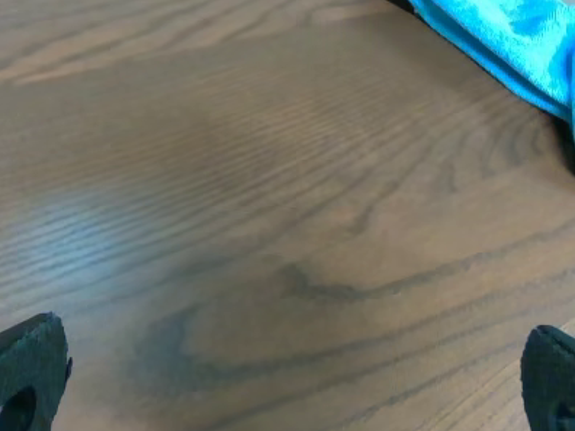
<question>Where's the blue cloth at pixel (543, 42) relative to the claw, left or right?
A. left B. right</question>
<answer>B. right</answer>
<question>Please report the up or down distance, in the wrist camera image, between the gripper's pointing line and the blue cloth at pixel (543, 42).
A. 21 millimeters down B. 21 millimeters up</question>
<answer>B. 21 millimeters up</answer>
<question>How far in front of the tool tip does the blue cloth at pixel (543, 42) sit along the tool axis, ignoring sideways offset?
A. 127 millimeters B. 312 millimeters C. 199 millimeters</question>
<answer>B. 312 millimeters</answer>
